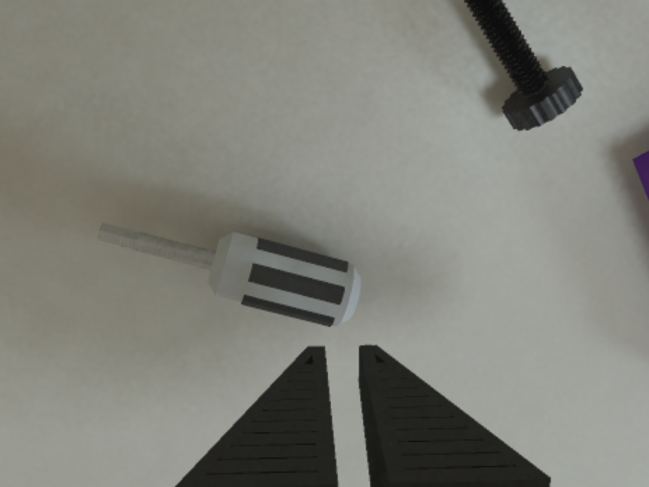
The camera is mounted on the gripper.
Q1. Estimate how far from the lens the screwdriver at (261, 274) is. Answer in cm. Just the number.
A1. 17.7

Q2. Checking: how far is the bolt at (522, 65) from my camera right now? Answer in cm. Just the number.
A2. 16.5

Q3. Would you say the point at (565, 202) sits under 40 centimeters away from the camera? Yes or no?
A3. Yes

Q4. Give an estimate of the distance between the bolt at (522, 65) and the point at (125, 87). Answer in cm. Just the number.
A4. 10.0

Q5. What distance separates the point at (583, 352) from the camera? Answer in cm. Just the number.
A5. 21.2

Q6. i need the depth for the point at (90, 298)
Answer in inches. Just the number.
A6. 7.8

